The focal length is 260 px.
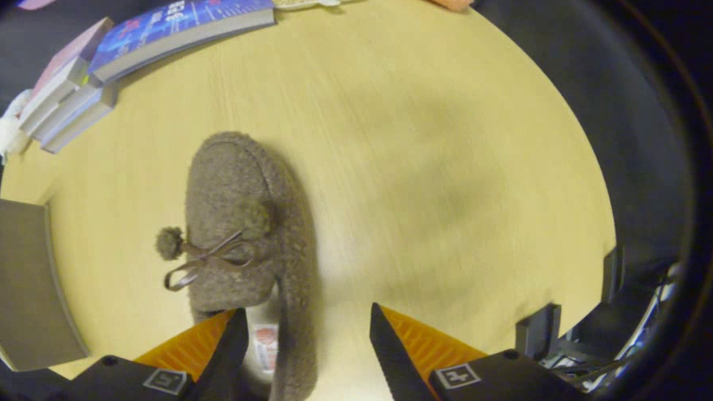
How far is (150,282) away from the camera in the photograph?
0.591 feet

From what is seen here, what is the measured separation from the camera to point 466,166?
9.43 inches

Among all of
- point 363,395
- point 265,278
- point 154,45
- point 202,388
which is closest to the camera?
point 202,388

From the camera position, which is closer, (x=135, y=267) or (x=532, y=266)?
(x=135, y=267)

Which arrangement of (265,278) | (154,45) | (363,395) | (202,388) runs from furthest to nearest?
(154,45)
(363,395)
(265,278)
(202,388)

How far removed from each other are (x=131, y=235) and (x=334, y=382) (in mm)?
255

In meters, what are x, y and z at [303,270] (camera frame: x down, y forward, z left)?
(0.049, 0.155, 0.032)

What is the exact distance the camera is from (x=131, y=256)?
18.4 cm

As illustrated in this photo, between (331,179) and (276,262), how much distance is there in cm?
10.8

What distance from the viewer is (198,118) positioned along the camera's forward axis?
0.230m

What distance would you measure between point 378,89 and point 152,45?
11.53 inches

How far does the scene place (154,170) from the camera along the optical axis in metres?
0.210

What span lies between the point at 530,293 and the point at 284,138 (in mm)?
306

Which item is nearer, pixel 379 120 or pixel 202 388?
pixel 202 388

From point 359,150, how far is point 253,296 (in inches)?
6.55

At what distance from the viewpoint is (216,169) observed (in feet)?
0.492

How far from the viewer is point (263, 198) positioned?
14.6cm

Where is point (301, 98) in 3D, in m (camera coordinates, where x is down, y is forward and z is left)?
(-0.119, 0.244, 0.052)

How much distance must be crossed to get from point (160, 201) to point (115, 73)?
0.240m

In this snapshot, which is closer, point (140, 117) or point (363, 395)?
point (363, 395)

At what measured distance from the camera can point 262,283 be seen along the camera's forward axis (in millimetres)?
125

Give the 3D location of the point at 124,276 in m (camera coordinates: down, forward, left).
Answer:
(0.087, 0.177, 0.231)

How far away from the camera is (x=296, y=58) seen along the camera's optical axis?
0.259 metres
